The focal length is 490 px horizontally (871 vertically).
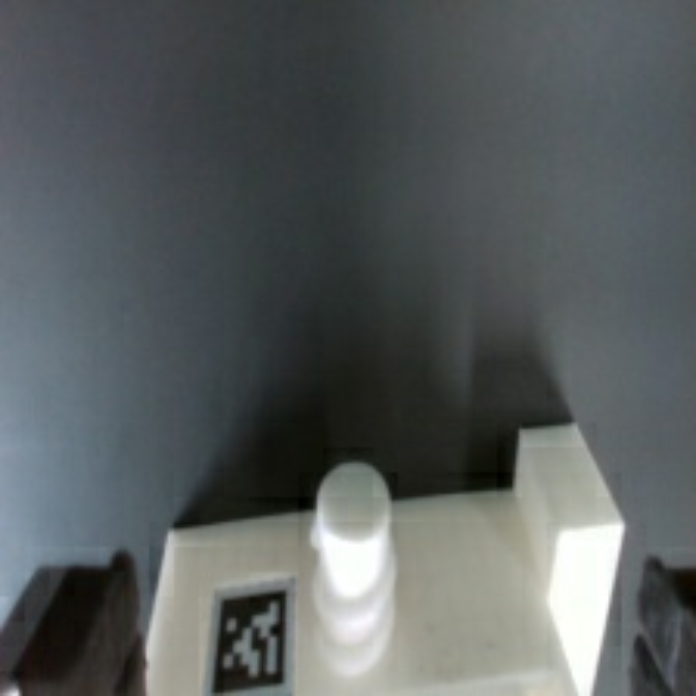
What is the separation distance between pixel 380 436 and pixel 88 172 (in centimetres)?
9.8

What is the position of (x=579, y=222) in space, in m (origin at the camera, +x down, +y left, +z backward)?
(-0.021, -0.070, -0.152)

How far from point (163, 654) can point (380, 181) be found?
99mm

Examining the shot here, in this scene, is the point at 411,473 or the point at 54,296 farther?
the point at 411,473

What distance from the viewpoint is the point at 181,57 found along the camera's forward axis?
128 mm

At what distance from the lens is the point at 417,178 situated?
14.3 cm

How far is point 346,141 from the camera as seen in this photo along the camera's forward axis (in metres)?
0.138

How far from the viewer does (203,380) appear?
154 mm

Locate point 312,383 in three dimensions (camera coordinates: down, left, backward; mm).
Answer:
(8, 13, -158)

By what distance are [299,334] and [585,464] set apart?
3.77 inches

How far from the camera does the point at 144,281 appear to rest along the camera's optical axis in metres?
0.143

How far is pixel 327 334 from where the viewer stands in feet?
0.505

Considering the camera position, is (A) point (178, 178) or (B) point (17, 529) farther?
(B) point (17, 529)

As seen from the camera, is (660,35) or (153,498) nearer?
(660,35)

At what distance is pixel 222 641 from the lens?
143mm

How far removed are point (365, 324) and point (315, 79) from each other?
0.045 metres

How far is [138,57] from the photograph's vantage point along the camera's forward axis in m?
0.127

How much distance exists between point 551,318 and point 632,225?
1.13 inches

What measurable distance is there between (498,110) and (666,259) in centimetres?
6.6

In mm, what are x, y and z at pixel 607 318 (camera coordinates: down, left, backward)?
(-4, -84, -163)

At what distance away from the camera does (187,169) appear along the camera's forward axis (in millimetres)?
136
